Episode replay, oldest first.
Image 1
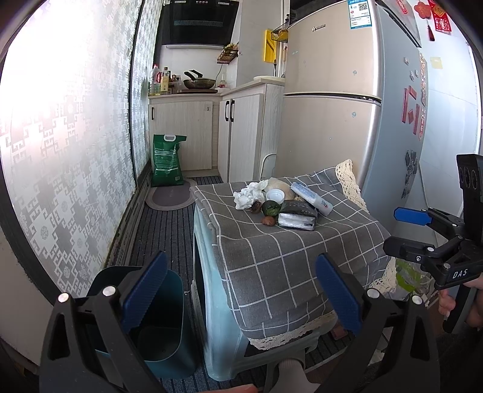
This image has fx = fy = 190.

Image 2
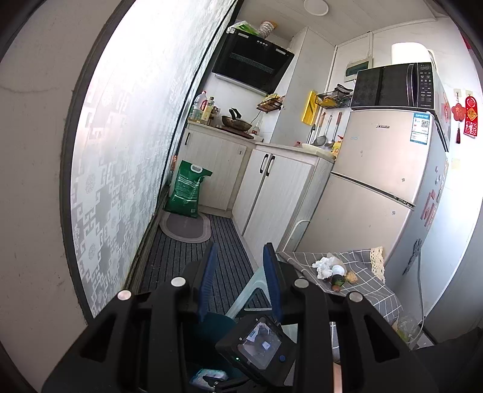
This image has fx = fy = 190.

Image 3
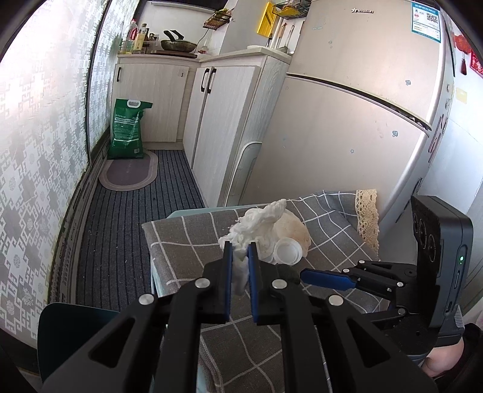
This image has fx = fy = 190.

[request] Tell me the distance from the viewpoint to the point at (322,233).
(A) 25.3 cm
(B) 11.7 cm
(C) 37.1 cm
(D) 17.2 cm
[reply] A
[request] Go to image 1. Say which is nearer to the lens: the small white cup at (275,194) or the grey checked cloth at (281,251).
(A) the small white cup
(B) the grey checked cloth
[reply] B
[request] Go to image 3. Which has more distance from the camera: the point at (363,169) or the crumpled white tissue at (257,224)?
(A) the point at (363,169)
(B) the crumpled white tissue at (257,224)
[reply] A
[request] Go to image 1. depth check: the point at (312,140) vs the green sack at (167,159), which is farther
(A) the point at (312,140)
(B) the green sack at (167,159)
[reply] B
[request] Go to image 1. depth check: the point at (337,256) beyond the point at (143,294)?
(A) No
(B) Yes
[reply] B
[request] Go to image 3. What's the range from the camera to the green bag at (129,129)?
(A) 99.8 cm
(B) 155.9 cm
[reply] A
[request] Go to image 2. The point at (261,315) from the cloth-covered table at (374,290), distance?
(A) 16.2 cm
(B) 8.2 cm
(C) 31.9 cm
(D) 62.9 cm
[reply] C
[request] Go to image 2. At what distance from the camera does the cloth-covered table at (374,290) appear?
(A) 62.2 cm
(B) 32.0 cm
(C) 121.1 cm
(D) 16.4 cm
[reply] B
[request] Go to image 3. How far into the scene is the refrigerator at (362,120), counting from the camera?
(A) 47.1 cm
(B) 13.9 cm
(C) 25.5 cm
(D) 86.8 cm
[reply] C
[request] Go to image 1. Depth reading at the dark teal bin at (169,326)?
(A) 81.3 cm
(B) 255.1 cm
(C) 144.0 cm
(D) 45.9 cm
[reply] D
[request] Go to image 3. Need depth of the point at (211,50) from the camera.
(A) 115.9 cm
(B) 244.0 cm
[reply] A
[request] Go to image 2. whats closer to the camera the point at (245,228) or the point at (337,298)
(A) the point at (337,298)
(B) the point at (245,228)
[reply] A
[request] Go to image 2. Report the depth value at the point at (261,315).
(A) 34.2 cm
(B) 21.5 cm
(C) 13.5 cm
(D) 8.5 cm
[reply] B
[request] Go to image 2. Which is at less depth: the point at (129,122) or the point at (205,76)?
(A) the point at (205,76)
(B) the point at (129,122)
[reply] B
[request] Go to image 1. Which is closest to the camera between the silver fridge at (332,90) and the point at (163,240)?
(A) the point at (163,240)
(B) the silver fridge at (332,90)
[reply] B
